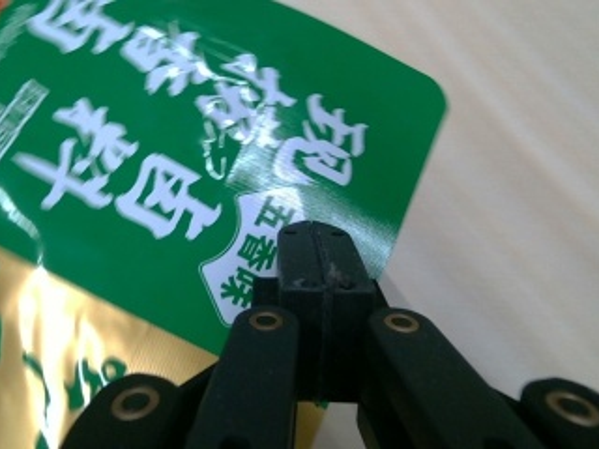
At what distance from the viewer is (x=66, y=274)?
0.123 meters

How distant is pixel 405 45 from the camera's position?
15.5 cm

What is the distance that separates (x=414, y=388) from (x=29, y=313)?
0.117 meters

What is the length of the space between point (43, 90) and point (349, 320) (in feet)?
0.433

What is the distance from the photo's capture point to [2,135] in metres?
0.130

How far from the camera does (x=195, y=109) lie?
14.0 cm

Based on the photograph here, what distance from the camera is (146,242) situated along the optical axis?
0.419 ft

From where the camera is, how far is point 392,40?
0.155m

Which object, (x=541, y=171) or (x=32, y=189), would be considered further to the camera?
(x=541, y=171)

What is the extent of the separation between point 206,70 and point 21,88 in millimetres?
65

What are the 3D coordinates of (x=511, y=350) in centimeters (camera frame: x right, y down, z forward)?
(6.7, 4.0, 13.4)

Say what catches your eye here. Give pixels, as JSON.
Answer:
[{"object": "white label", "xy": [248, 266]}]

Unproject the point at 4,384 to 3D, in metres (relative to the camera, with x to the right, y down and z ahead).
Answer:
(-0.087, 0.048, 0.113)

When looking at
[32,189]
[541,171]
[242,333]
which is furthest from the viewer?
[541,171]

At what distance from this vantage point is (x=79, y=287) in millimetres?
122

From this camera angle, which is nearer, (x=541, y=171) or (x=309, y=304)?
(x=309, y=304)

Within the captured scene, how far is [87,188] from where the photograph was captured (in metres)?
0.130

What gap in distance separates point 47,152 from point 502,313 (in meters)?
0.159
